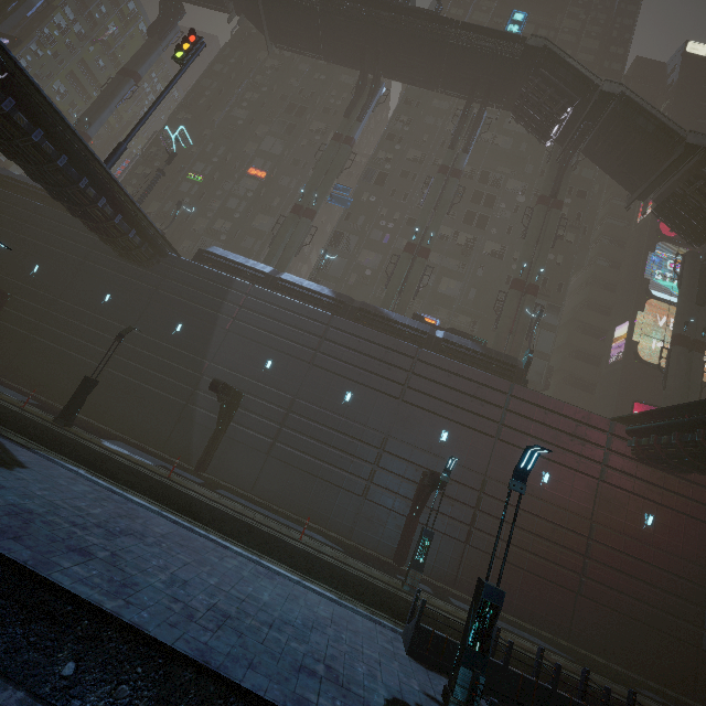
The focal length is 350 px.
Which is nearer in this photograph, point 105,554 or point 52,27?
point 105,554

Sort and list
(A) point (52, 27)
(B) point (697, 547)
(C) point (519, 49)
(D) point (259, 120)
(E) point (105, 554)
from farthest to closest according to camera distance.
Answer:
(A) point (52, 27) > (D) point (259, 120) > (C) point (519, 49) > (B) point (697, 547) > (E) point (105, 554)

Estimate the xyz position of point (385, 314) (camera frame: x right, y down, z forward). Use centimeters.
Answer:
(221, -259, 2398)

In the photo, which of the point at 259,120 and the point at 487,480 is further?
the point at 259,120

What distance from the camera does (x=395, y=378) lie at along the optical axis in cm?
2186

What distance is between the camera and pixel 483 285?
36281 mm

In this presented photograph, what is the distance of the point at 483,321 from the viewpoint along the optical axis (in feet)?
115

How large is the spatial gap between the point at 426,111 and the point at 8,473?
5121 cm

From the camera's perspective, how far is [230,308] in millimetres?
23516

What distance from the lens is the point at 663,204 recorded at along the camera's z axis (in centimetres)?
2697

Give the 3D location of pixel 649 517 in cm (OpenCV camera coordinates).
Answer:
(1622, 903, 1933)

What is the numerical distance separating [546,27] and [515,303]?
44.5 meters

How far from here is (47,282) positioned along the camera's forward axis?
24.6m

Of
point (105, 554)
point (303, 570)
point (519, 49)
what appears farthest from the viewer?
point (519, 49)

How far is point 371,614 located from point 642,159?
35.8 meters

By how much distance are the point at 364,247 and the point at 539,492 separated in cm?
2790

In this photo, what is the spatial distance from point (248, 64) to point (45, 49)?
32.1 meters

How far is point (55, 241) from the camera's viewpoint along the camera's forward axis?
25.4 metres

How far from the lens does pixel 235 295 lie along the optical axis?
23.8 metres

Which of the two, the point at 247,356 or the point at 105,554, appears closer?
the point at 105,554

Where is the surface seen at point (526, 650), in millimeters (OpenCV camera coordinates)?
(6645, 11370, 13500)

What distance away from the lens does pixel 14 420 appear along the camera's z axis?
46.6 ft

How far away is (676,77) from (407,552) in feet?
209
